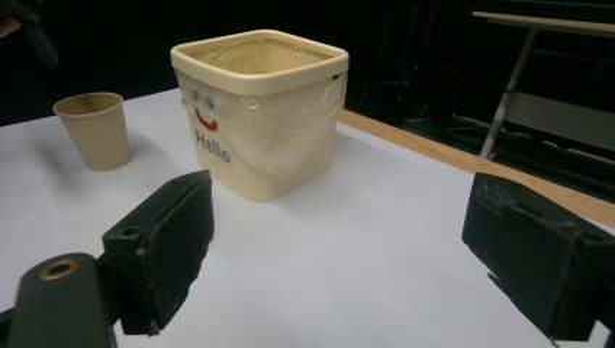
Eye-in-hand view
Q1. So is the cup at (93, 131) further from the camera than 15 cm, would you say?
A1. Yes

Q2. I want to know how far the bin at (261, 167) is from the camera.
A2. 33.2 cm

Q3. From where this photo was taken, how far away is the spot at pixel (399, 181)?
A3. 40.8 cm

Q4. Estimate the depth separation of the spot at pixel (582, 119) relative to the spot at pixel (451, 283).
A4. 120.9 cm

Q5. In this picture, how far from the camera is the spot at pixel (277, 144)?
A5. 32.2 cm

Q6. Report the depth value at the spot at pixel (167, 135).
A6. 49.3 cm

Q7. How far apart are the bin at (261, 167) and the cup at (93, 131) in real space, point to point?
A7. 20.9 cm

